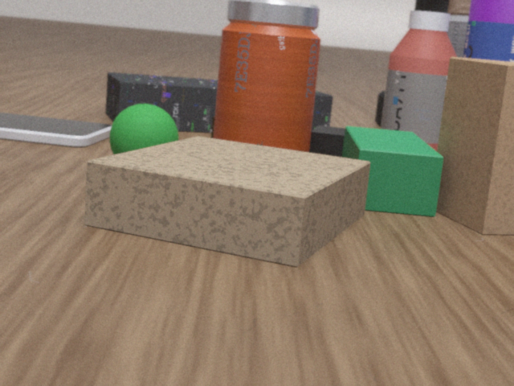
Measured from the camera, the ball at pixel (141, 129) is 449 millimetres away.
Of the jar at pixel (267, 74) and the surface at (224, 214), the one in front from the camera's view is the surface at (224, 214).
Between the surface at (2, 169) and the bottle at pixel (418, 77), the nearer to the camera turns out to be the surface at (2, 169).
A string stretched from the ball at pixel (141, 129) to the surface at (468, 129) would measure 176 millimetres.
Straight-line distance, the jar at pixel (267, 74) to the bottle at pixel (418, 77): 161 millimetres.
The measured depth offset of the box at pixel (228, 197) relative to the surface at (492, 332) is 56 millimetres.
